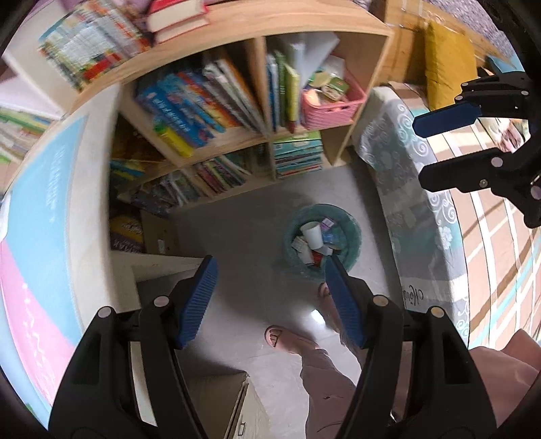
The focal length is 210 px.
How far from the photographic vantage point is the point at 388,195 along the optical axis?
2.284 feet

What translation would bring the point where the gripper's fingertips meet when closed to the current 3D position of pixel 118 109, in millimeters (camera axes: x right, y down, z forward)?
(-222, -182, 84)

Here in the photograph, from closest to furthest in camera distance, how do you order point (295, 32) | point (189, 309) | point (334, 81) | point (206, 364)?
point (189, 309)
point (295, 32)
point (334, 81)
point (206, 364)

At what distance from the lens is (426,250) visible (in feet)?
1.72

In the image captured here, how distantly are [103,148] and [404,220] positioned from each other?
2.663 ft

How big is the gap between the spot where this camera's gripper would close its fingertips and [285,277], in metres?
0.78

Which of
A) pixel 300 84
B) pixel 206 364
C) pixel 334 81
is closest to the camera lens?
pixel 300 84

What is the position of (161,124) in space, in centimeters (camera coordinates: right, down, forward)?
(-27.2, -21.5, 43.2)

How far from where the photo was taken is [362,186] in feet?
3.10

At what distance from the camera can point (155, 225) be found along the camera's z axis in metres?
0.73

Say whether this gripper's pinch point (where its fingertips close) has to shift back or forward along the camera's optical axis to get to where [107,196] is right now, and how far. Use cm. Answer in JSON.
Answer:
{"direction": "forward", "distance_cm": 5.3}

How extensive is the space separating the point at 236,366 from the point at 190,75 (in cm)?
109.3

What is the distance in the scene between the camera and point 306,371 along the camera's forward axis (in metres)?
0.53

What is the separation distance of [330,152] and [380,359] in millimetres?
962

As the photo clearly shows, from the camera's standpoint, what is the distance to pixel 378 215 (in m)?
0.91

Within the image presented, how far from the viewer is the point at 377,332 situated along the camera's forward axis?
0.195ft

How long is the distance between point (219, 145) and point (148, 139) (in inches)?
8.98

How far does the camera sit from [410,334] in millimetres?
60

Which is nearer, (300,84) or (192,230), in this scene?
(300,84)

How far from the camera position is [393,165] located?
0.61 m

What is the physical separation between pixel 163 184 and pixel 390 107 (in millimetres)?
833

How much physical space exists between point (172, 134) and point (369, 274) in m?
0.94

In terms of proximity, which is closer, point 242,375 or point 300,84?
point 300,84

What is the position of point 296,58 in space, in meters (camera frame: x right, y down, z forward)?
(0.052, -0.317, 0.346)

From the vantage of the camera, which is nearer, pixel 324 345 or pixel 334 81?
pixel 334 81

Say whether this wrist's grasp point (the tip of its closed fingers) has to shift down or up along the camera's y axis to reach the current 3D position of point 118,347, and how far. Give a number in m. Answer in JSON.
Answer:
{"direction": "down", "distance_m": 0.017}

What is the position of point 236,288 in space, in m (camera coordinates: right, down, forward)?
(-0.154, 0.338, 0.857)
